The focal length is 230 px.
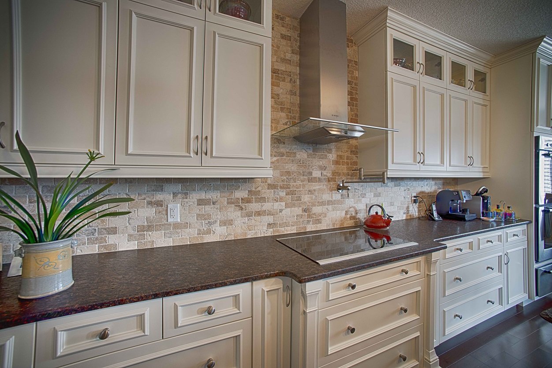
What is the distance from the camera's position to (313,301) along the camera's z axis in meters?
1.13

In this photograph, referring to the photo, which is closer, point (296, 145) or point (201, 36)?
point (201, 36)

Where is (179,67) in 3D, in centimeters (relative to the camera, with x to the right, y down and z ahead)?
(-54, -65, 128)

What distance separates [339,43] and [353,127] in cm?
71

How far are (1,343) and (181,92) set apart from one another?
48.1 inches

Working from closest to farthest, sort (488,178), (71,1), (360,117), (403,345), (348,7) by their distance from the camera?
(71,1) → (403,345) → (348,7) → (360,117) → (488,178)

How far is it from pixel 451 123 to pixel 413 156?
0.71 m

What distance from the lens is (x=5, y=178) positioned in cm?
119

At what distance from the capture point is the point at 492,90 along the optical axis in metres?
2.73

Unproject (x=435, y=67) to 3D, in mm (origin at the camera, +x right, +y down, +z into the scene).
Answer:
(1618, -1185, 2312)

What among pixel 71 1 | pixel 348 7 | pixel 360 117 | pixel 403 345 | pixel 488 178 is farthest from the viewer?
pixel 488 178

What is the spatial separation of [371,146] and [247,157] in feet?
4.18

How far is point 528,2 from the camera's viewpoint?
183cm

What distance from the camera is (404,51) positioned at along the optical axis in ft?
6.87

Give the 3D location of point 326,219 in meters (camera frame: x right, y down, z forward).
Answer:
(0.46, 0.33, 2.08)

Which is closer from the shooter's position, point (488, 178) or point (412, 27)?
point (412, 27)

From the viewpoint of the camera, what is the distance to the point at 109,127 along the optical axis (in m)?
1.15

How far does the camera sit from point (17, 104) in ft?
3.26

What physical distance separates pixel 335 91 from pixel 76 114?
159cm

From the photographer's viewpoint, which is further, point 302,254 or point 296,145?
point 296,145

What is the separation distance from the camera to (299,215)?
195 cm

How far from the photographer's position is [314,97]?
5.69 feet

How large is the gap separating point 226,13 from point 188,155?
0.92m
